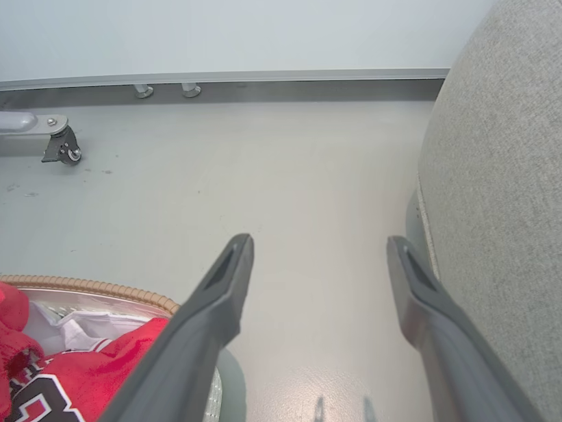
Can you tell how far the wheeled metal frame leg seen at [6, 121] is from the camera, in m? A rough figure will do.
Along the camera's viewing axis, the wheeled metal frame leg seen at [6, 121] is 0.59 metres out.

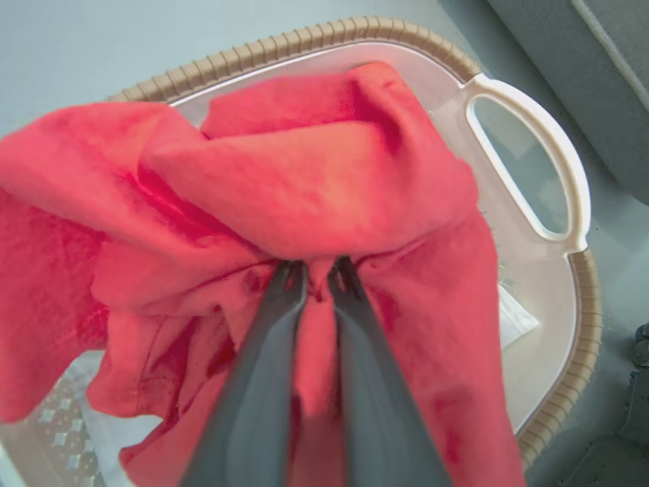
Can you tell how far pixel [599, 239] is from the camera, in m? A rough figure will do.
Along the camera's viewing axis, pixel [599, 239] is 0.42 metres out.

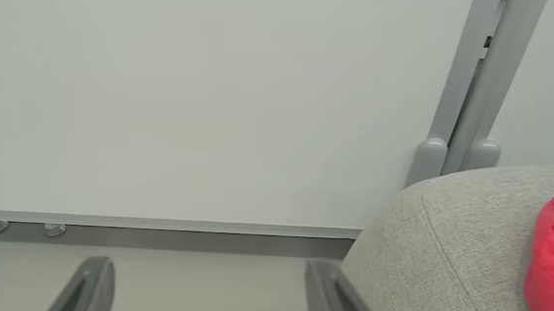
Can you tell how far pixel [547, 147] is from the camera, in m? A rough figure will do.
Along the camera's viewing axis, pixel [547, 147] is 0.71 metres out.

